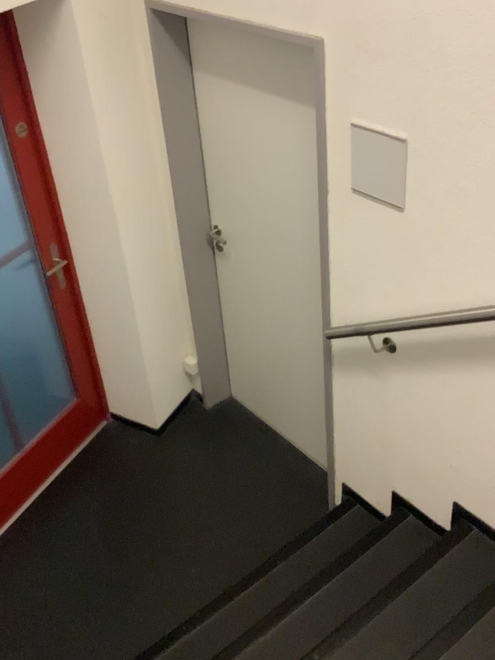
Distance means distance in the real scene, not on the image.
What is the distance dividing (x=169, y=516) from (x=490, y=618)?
1.60 m

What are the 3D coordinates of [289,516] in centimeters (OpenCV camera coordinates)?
(18, 80, 331)

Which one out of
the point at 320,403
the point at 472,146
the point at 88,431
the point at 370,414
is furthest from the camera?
the point at 88,431

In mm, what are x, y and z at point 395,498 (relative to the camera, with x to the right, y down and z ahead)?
(562, 641, 2911)

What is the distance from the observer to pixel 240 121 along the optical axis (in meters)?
2.90

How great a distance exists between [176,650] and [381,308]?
1.37m

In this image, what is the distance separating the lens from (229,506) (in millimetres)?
3390

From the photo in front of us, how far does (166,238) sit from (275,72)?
111cm

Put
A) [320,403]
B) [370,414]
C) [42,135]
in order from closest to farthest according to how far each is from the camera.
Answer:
[370,414], [42,135], [320,403]

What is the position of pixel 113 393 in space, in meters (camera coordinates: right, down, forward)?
(-0.67, 0.32, 3.82)

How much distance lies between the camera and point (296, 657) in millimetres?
2299

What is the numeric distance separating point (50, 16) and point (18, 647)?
2.35 m

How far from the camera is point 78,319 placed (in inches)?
139

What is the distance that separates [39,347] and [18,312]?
0.19 meters

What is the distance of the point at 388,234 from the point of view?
229 cm

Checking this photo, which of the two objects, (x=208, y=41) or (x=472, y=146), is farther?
(x=208, y=41)

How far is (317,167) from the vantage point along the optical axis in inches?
101

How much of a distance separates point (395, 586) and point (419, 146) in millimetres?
1400

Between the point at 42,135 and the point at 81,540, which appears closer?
the point at 42,135

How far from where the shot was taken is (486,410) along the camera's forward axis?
2291 millimetres

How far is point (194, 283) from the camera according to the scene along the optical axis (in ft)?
11.8

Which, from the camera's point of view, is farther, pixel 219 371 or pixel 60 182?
pixel 219 371

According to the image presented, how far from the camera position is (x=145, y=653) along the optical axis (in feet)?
8.98
